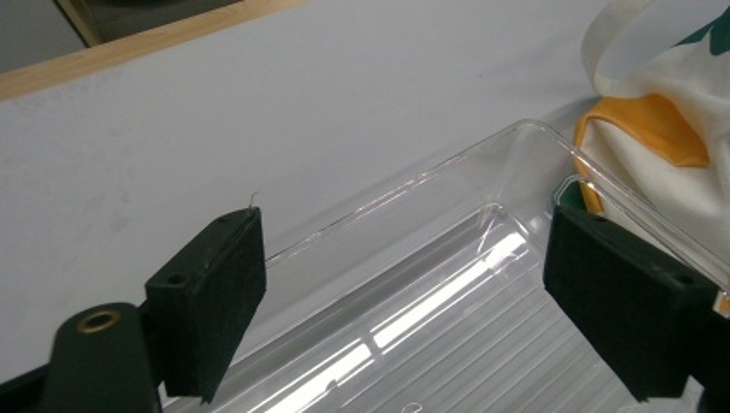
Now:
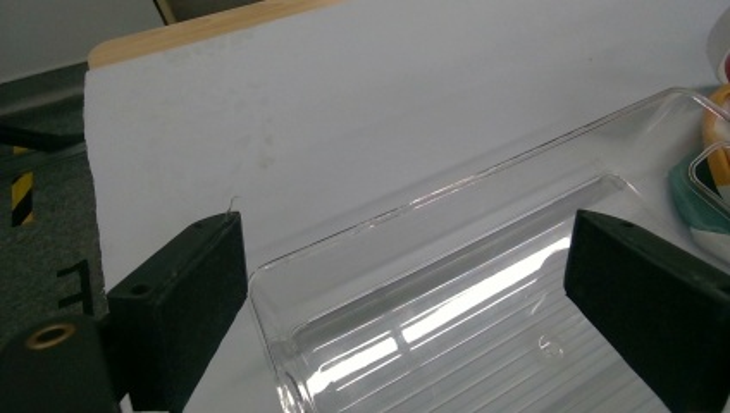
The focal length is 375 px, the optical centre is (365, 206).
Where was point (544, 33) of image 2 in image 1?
[434, 50]
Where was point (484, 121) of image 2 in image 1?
[364, 154]
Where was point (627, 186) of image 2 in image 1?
[508, 215]
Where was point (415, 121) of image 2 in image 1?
[290, 160]
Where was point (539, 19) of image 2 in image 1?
[430, 36]
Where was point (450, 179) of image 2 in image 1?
[321, 226]
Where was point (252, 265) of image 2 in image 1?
hidden
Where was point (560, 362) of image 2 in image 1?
out of view
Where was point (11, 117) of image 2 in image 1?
out of view
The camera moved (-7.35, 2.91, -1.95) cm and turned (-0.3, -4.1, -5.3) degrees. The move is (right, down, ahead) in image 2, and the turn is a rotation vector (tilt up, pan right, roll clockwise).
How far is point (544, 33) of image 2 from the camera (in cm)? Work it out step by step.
Match in image 1: (434, 50)
Lens distortion: small
Corrected for the turn = (434, 50) rotated by (0.3, 4.1, 5.3) degrees = (477, 53)
Disparity in x = 477 − 544 = -67 px
Pixels from centre = 477 − 365 = 112 px
Depth = (focal length × move right − pixels from centre × move ahead) / disparity = (375 × (-7.35) − 112 × (-1.95)) / (-67) = (-2756.25 − (-218.4)) / (-67) = -2537.85 / (-67) = 37.9 cm
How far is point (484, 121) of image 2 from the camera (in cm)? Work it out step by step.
Match in image 1: (364, 154)
Lens distortion: small
Corrected for the turn = (364, 154) rotated by (0.3, 4.1, 5.3) degrees = (396, 153)
Disparity in x = 396 − 484 = -88 px
Pixels from centre = 396 − 365 = 31 px
Depth = (focal length × move right − pixels from centre × move ahead) / disparity = (375 × (-7.35) − 31 × (-1.95)) / (-88) = (-2756.25 − (-60.45)) / (-88) = -2695.8 / (-88) = 30.6 cm
